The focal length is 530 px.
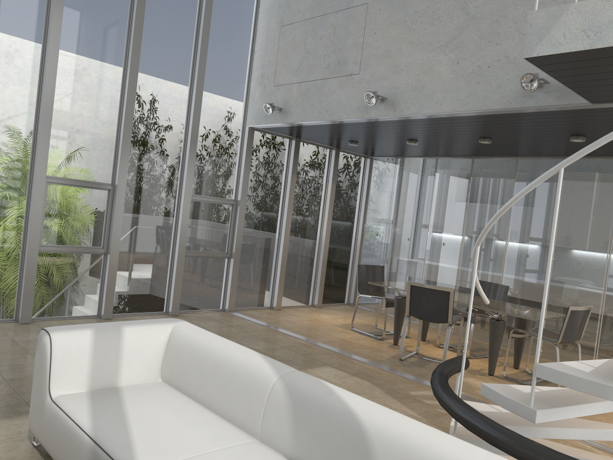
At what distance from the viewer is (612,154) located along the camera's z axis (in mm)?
6495

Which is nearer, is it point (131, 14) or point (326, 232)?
point (131, 14)

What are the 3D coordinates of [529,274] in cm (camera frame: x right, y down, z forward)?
(307, 61, 732)

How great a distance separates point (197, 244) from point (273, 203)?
4.71 feet

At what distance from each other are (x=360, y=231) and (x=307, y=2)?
4.12 metres

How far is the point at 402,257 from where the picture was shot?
29.0 ft

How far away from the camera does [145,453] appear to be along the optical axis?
2.38m

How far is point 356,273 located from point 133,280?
4184 mm

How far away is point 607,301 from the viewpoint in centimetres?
662

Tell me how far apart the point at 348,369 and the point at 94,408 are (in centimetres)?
311

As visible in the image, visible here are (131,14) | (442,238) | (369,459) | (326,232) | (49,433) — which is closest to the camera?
(369,459)

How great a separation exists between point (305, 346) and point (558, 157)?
13.8 ft

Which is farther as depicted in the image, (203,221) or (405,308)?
(203,221)

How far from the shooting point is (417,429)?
2172 millimetres

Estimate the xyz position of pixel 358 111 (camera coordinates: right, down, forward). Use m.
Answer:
(0.59, -1.36, 6.10)

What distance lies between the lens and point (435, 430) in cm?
217

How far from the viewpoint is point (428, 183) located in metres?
8.61

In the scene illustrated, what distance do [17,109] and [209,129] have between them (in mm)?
2384

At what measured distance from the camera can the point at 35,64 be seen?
224 inches

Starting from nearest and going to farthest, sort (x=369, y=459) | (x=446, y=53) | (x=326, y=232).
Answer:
(x=369, y=459) → (x=446, y=53) → (x=326, y=232)

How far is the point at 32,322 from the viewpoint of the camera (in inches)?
231

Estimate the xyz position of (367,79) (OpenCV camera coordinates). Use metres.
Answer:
(0.70, -1.70, 6.02)

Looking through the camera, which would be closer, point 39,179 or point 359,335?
point 39,179
